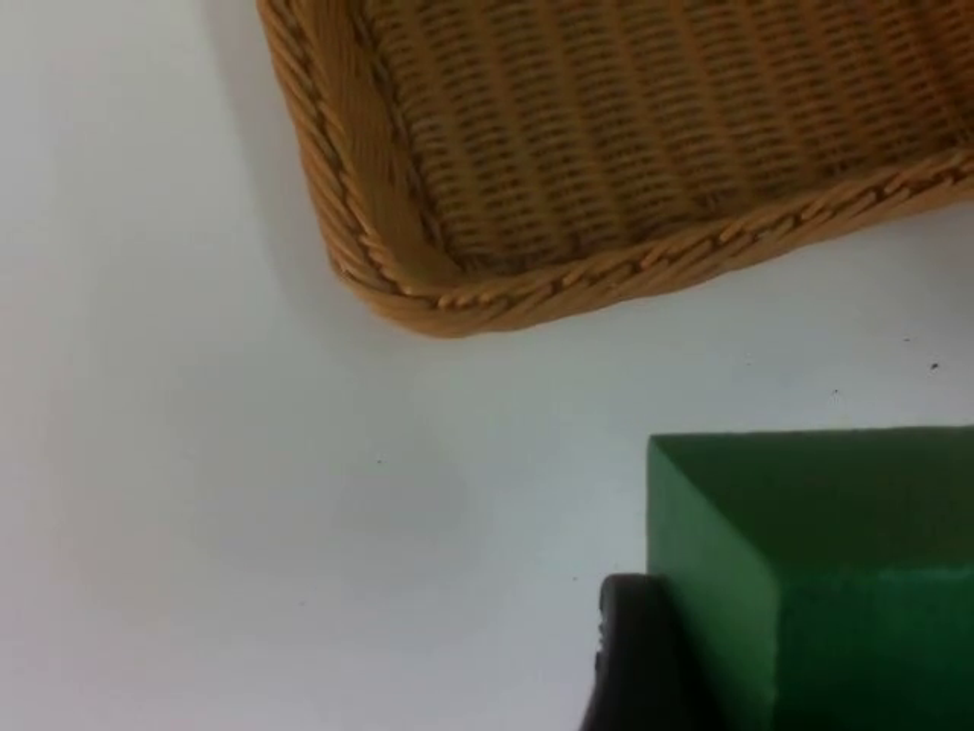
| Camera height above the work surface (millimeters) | 318 |
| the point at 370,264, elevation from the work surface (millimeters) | 68 |
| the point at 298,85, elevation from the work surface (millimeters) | 68 |
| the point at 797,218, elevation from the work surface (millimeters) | 64 |
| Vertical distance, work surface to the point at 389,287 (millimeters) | 67 |
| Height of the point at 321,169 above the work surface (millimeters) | 68 |
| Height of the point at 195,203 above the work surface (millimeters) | 0 |
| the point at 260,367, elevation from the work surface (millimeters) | 0 |
